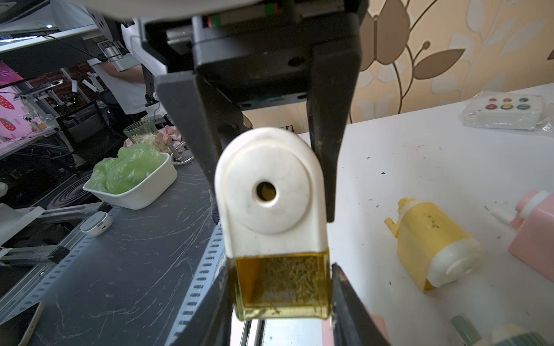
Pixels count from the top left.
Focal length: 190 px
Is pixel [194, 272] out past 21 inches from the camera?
No

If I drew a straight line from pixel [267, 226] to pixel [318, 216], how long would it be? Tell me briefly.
Best guess: 0.9 inches.

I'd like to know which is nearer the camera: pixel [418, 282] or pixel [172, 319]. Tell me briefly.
pixel [418, 282]

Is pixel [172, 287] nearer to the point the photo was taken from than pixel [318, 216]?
No

